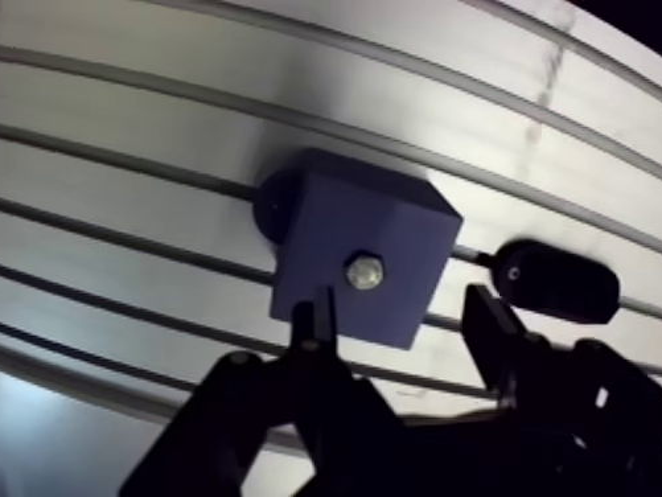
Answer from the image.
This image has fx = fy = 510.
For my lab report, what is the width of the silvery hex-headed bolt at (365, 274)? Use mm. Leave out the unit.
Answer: 18
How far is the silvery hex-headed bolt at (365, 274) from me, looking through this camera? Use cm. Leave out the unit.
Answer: 23.5
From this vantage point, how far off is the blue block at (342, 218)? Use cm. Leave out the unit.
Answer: 22.8
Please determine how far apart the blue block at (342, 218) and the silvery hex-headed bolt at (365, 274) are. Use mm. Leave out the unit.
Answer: 28
